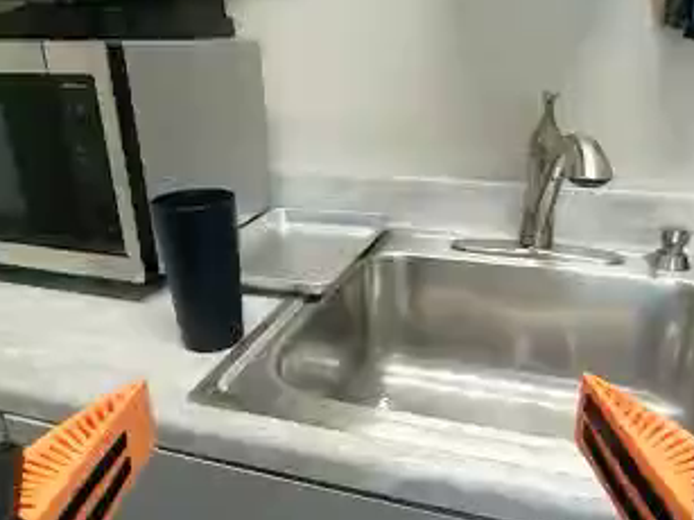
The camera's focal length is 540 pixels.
Query: will need to grip the dark cup at (x=195, y=220), how wide is it
Result: 7.5 cm
Query: real length of the dark cup at (x=195, y=220)?
Result: 17.8 cm
Query: what is distance between the dark cup at (x=195, y=220) and the brushed metal faucet at (x=582, y=168)
Result: 42.8 cm
